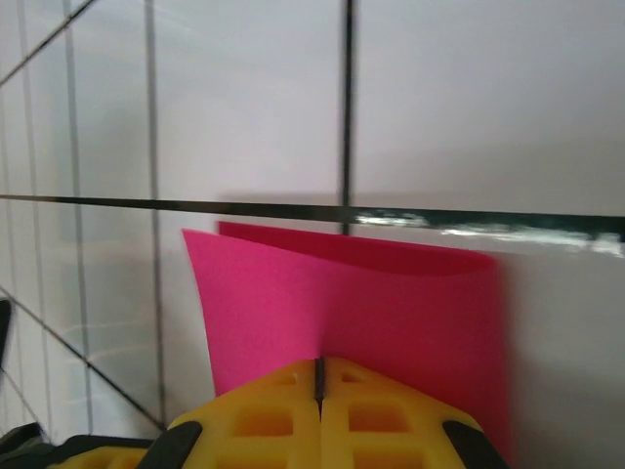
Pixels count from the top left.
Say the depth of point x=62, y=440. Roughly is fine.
Around 0.29 m
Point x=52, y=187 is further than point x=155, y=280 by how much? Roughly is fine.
Around 0.09 m
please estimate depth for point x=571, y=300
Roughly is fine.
Around 0.06 m
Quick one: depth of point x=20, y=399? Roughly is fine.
Around 0.39 m
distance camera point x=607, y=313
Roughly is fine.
Around 0.06 m
